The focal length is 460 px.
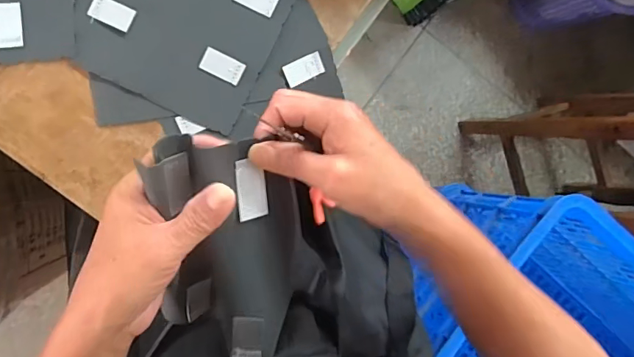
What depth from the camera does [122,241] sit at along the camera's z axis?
24.0 centimetres

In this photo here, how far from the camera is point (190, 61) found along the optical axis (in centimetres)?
37.6

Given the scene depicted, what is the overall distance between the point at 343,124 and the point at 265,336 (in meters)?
0.16

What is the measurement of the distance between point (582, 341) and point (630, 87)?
4.632 ft

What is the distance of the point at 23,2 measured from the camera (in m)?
0.34

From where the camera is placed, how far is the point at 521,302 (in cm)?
30.9

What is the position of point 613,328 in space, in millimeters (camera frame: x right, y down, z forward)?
(558, 279, 987)

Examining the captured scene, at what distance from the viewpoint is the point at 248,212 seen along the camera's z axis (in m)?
0.28

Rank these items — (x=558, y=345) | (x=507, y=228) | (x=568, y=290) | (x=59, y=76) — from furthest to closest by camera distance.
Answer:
1. (x=568, y=290)
2. (x=507, y=228)
3. (x=59, y=76)
4. (x=558, y=345)

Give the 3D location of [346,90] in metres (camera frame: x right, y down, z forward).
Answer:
(0.073, -0.242, 1.241)

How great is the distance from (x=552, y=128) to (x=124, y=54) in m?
0.90

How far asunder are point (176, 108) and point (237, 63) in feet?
0.21

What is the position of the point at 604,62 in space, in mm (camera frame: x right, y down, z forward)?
(874, -365, 1488)

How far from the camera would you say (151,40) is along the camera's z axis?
1.200ft

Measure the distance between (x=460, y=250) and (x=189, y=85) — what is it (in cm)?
24.3

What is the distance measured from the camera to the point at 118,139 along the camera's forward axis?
369 millimetres

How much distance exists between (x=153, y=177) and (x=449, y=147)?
1.15 meters

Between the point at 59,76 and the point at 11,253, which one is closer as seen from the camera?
the point at 59,76

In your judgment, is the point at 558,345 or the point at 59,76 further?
the point at 59,76

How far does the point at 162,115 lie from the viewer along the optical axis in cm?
37.4

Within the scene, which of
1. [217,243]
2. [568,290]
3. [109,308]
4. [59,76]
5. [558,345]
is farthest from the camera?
[568,290]

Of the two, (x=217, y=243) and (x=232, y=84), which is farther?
(x=232, y=84)

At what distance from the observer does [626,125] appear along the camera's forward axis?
855 millimetres
